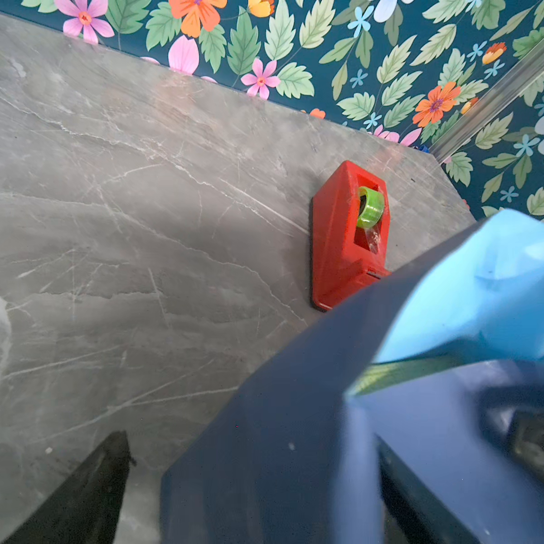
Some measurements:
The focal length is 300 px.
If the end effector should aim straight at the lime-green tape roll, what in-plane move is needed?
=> right: 13.2 cm, up: 1.5 cm
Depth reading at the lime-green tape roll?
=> around 30.6 cm
